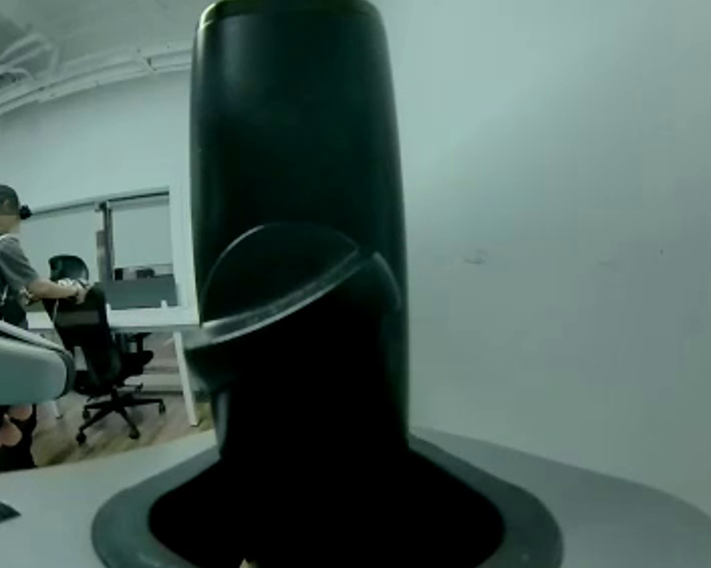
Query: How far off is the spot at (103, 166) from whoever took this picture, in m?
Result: 2.118 m.
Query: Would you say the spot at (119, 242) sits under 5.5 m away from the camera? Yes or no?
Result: Yes.
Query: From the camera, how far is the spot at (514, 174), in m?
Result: 0.610 m.
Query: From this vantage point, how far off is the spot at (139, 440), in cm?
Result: 167.6 cm.
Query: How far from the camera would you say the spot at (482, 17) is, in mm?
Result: 581 mm.
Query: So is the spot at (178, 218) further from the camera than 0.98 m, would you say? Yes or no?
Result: Yes.
